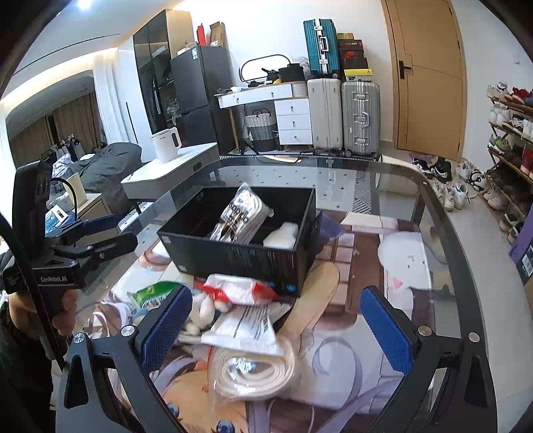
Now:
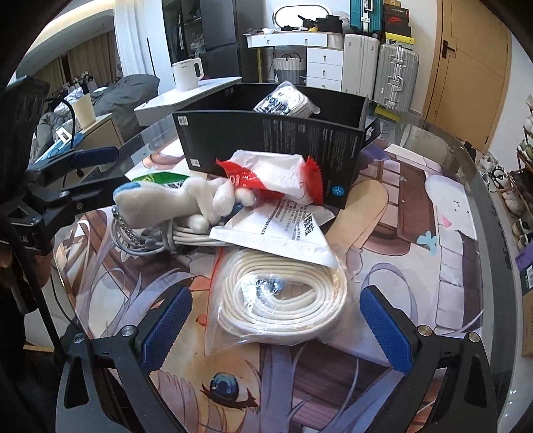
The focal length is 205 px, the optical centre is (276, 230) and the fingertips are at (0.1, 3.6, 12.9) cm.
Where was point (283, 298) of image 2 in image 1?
[253, 373]
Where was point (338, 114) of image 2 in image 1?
[287, 214]
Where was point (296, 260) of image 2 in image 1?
[257, 353]
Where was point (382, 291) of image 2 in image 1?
[329, 360]
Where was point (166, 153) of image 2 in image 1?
[157, 252]
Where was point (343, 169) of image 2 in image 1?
[289, 275]
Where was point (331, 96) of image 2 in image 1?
[282, 195]
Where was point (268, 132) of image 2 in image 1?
[230, 254]
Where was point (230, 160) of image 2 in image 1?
[206, 283]
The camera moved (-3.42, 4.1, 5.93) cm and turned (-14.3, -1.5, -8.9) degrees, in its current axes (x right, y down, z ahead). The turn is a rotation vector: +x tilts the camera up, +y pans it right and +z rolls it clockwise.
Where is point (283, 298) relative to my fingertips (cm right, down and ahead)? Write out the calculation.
Same point in image 1: (253, 373)
Lens distortion: too large to triangulate
Depth: about 11.0 cm
Right of the camera: about 0.4 cm
Down from the camera: about 3.8 cm
Offset = (right, down, depth) - fingertips = (0.4, 3.8, 11.0) - (0.1, 3.6, 12.9) = (0.3, 0.2, -1.9) cm
If I closed now, would that point be between the fingertips? yes
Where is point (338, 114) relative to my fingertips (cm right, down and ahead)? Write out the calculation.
Same point in image 1: (287, 214)
Lens distortion: too large to triangulate
Depth: about 20.4 cm
Right of the camera: about 7.2 cm
Down from the camera: about -13.6 cm
Offset = (right, down, depth) - fingertips = (7.2, -13.6, 20.4) - (0.1, 3.6, 12.9) = (7.1, -17.2, 7.5) cm
If I closed now, would that point be between the fingertips? no
